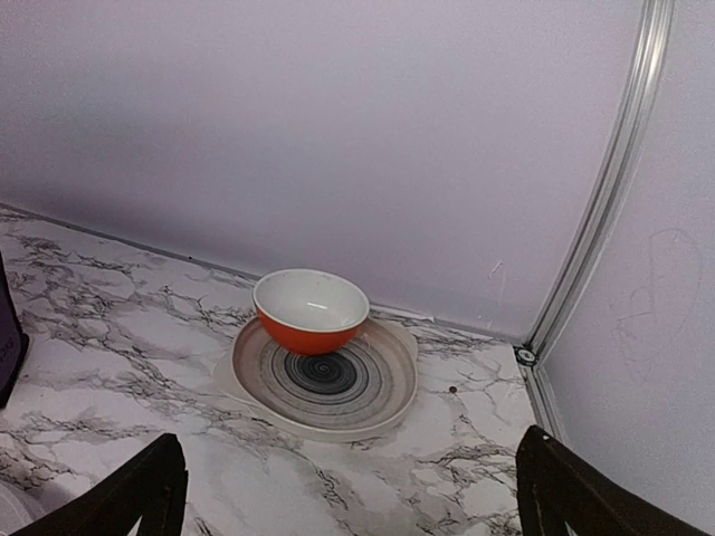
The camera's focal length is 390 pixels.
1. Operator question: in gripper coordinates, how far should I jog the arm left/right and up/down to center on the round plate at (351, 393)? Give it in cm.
Go 0.3 centimeters right and 17.6 centimeters down.
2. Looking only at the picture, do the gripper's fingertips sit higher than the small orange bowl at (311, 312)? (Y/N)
N.
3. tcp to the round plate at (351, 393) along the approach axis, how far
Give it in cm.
It's 20.1 centimeters.
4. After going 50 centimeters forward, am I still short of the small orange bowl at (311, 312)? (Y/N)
N
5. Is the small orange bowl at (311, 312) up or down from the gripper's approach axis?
It's down in the gripper's frame.
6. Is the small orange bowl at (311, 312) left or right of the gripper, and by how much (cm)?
Maybe 4.0 centimeters left.
